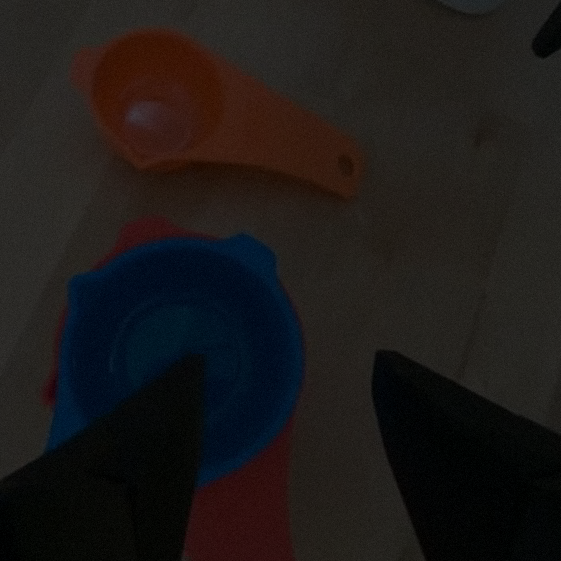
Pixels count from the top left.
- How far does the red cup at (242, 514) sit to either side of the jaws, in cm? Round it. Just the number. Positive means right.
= -1
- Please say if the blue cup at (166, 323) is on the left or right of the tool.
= left
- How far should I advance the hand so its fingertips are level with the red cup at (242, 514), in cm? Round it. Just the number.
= 3
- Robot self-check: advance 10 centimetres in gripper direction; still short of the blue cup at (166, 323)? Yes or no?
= no
